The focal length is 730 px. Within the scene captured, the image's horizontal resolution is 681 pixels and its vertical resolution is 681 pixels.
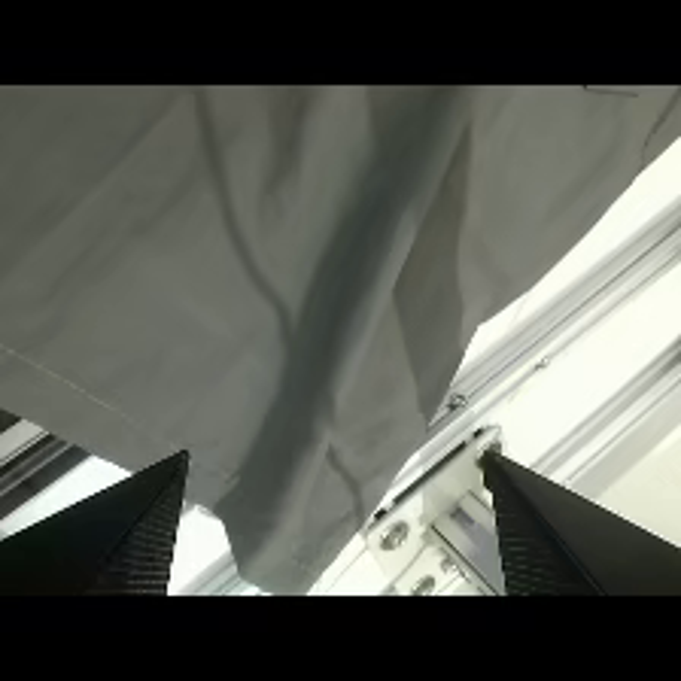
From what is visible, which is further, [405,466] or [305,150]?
[405,466]

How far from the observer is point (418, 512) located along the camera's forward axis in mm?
406

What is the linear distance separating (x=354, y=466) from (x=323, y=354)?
69 mm

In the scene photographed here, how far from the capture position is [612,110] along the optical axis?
14.20 inches

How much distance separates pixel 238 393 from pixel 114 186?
0.344 feet

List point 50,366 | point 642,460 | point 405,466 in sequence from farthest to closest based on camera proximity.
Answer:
point 642,460, point 405,466, point 50,366

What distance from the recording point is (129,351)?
0.906ft

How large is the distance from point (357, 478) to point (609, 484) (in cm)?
30.6

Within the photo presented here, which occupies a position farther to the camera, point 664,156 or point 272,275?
point 664,156

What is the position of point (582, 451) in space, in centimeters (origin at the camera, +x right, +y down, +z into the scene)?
(19.2, 7.2, 52.9)

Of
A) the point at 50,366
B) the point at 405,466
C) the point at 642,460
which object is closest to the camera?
the point at 50,366

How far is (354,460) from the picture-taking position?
35.2 cm

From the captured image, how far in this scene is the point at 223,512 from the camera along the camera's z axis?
1.100 ft

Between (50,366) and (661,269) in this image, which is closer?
(50,366)

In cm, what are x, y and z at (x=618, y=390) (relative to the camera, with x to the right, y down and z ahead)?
(21.2, 2.7, 51.4)

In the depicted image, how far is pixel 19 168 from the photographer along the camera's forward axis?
0.223 metres

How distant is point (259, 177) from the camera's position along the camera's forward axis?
0.883 ft

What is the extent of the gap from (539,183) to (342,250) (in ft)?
0.388

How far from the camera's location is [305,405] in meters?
0.321

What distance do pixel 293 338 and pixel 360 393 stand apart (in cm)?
4.7

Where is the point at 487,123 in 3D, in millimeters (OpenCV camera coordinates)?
(75, -100, 319)

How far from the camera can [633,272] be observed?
0.445 meters

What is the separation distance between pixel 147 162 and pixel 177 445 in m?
0.122
